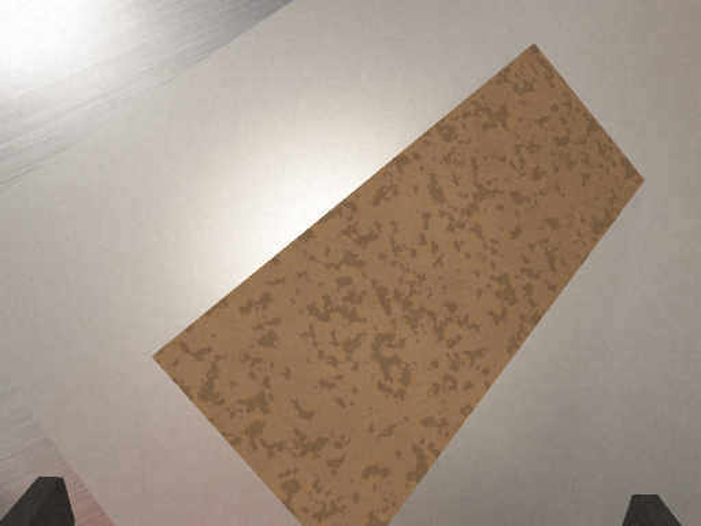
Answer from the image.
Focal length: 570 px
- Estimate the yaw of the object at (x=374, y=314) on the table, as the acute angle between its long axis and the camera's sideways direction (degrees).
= 41
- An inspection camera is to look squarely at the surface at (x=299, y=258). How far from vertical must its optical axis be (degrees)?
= 27
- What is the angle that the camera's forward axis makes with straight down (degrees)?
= 5
